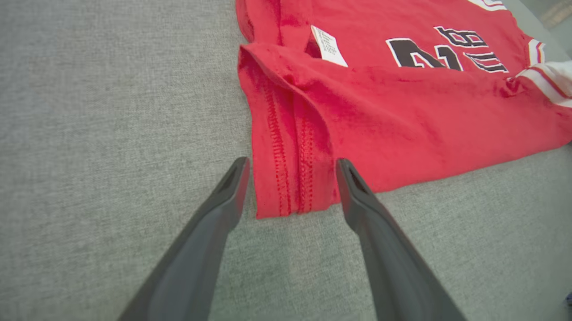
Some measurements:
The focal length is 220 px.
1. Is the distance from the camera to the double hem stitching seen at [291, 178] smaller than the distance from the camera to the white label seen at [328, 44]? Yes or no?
Yes
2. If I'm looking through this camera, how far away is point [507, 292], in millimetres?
Approx. 154 mm
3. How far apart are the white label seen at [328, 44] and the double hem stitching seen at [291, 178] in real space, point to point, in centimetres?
Approx. 10.8 cm
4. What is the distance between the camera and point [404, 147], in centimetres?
Approx. 15.2 cm
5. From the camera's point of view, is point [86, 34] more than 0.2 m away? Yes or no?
No
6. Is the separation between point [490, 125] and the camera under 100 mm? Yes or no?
No
